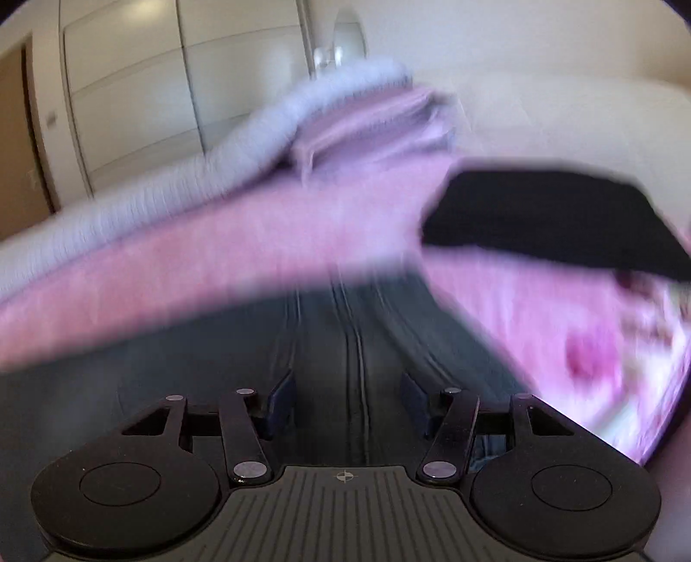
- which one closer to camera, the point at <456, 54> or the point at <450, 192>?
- The point at <450, 192>.
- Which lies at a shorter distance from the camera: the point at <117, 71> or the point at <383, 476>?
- The point at <383, 476>.
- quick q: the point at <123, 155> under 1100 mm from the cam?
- No.
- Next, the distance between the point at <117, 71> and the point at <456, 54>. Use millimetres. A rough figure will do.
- 1907 mm.
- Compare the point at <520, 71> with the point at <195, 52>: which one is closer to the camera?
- The point at <520, 71>.
